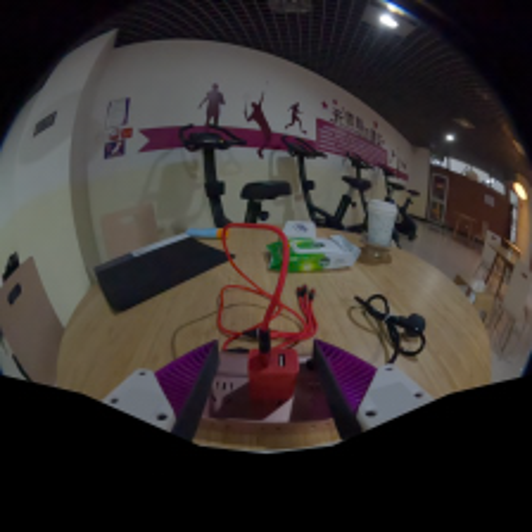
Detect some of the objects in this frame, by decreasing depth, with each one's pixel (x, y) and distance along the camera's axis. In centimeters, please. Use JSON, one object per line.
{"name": "exercise bike", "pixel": [404, 224], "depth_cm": 355.4}
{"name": "exercise bike", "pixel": [298, 148], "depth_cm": 190.5}
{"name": "exercise bike", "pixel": [359, 184], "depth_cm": 168.0}
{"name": "exercise bike", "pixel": [212, 138], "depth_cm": 129.6}
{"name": "wooden chair", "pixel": [124, 231], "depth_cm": 100.4}
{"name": "white plastic cup", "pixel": [381, 214], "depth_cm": 46.9}
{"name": "green wet wipes pack", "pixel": [307, 255], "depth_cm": 44.7}
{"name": "black mouse pad", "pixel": [127, 281], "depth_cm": 37.3}
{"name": "red charging cable", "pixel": [305, 298], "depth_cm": 35.2}
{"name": "black power cord", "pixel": [414, 324], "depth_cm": 23.6}

